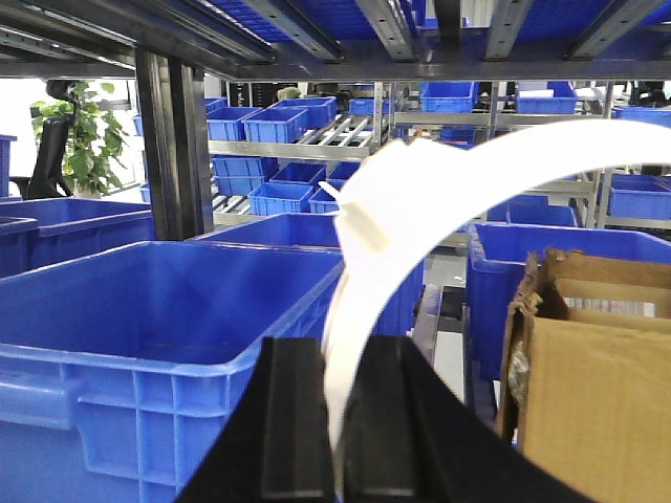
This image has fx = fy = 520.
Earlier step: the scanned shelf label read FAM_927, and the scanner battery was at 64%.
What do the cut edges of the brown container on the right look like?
The cut edges show a wavy, corrugated pattern.

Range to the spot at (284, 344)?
About 4.5 inches.

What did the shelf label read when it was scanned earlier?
The shelf label read FAM_927.

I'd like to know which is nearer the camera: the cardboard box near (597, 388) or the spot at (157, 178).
The cardboard box near (597, 388).

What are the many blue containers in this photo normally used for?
Storing and carrying items

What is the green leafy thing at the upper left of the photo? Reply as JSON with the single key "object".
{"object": "plant"}

